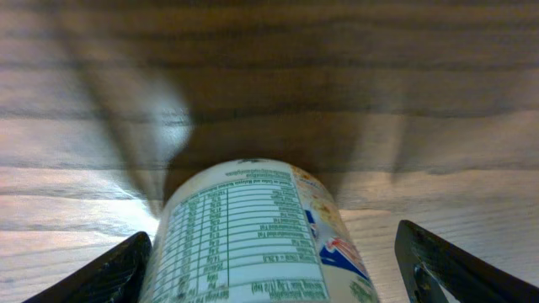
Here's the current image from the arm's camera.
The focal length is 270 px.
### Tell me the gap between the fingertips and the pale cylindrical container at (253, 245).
1.3 inches.

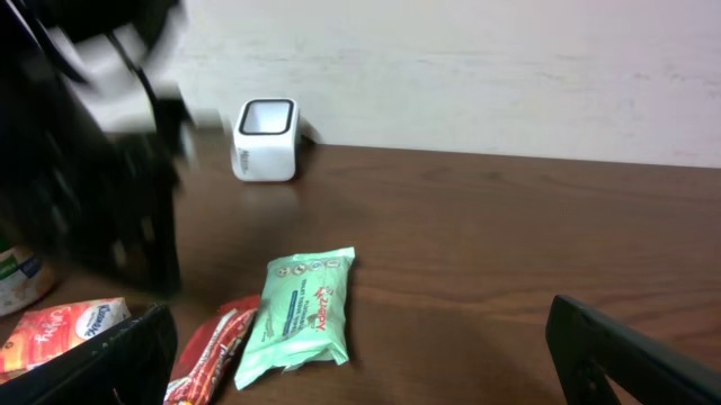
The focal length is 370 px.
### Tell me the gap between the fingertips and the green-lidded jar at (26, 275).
14.3 inches.

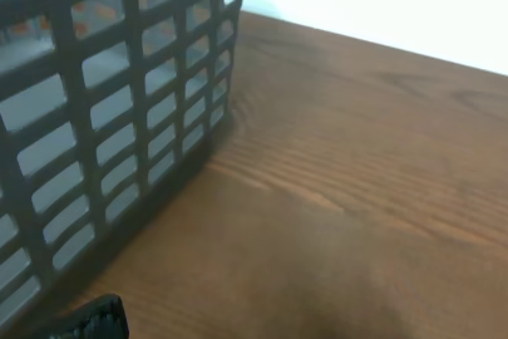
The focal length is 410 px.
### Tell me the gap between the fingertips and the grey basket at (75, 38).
5.4 inches.

